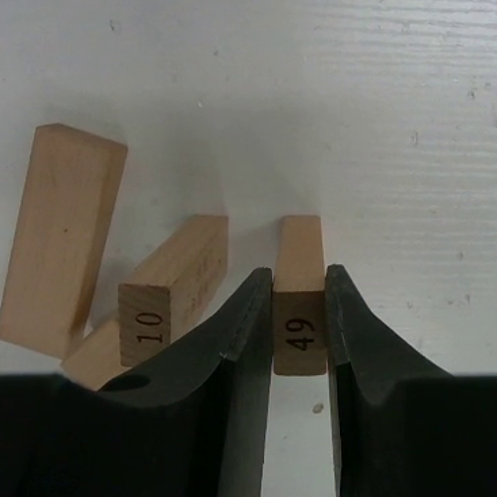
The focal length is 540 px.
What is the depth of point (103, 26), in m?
0.196
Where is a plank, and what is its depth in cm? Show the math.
Position in the image: (75, 164)
Edges: (15, 230), (102, 251)
Size in the image = √((102 − 15)² + (251 − 230)²) = 89 px
True size ≈ 3.2 cm
Distance = focal length × true size / size in the image = 540 × 3.2 / 89 = 19.4 cm
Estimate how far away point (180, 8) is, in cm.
19.3
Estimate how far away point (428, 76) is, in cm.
19.6
